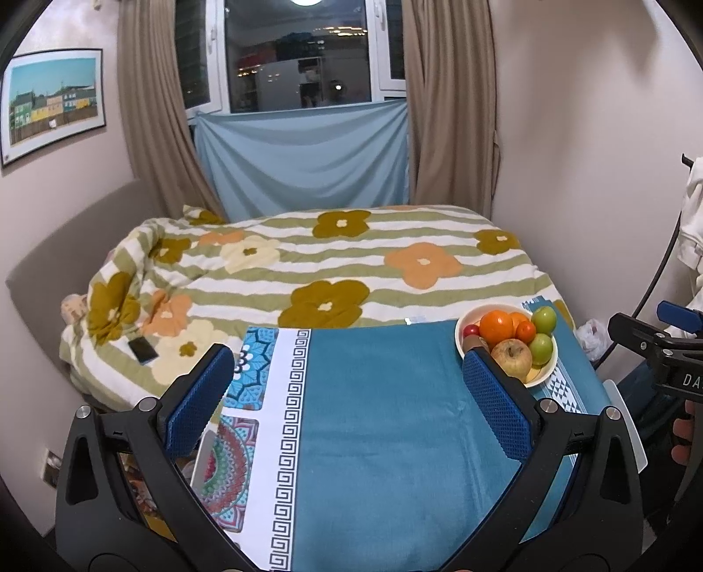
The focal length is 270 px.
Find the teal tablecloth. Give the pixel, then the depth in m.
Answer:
(378, 422), 0.337 m

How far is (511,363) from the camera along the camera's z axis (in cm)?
32.3

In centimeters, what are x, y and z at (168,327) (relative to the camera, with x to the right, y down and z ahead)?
(-62.6, 20.0, 76.5)

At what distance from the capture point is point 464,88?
3.822 ft

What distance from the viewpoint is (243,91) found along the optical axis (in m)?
1.272

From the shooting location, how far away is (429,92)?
1.146 metres

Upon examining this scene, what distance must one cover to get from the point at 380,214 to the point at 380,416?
107.4cm

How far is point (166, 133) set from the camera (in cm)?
118.7

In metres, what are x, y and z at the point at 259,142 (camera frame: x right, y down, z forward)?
(-0.538, -0.748, 1.418)

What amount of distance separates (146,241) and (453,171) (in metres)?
1.629

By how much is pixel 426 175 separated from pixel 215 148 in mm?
1275

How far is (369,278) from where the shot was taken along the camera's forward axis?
3.038 feet

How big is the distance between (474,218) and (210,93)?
168.4cm

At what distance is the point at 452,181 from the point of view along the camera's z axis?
150.0 centimetres

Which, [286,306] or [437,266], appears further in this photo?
[437,266]

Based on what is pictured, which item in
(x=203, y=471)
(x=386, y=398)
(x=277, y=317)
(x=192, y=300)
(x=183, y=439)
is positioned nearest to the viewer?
(x=183, y=439)

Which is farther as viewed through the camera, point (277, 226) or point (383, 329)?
point (277, 226)

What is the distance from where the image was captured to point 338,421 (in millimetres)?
342
